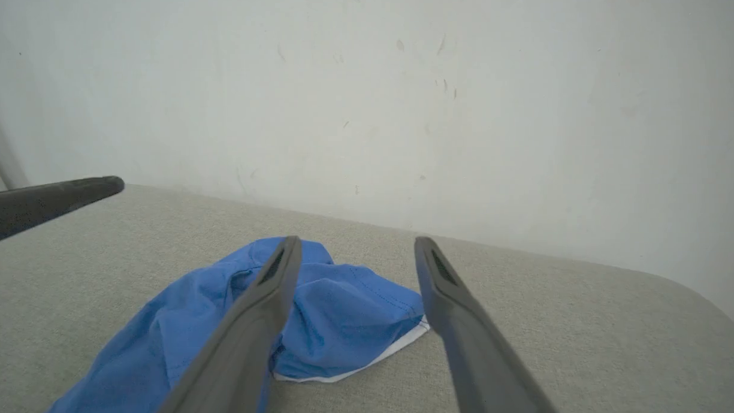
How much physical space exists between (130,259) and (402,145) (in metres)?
0.427

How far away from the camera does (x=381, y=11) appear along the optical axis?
439 millimetres

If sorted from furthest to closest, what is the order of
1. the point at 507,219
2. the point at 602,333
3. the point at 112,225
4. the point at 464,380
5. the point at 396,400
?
1. the point at 507,219
2. the point at 112,225
3. the point at 602,333
4. the point at 396,400
5. the point at 464,380

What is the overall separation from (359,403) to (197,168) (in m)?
0.617

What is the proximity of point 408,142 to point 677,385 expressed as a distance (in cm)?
43.9

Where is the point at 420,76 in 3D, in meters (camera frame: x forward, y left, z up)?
(0.470, -0.085, 0.206)

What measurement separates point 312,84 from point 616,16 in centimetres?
45.1

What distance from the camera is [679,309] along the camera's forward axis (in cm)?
35.9

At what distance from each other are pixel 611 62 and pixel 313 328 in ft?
1.713

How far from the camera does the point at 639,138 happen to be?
0.449m

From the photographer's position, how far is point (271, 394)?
0.216 metres

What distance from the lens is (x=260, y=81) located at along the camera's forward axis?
1.723ft

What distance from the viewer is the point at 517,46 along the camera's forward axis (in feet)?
1.398

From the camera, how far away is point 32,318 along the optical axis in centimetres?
24.7

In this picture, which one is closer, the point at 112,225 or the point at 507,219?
the point at 112,225

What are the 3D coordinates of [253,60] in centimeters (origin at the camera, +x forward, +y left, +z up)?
(51.0, 20.1, 25.7)

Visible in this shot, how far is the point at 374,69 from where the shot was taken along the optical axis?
0.479m

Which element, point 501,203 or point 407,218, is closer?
point 501,203

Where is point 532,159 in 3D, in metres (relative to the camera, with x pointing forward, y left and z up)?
(0.498, -0.275, 0.079)

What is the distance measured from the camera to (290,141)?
0.572 m

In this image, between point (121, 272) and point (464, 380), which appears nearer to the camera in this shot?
point (464, 380)

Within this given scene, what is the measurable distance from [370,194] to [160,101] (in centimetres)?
46.9

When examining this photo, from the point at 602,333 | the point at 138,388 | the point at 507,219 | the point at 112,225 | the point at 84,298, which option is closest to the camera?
the point at 138,388
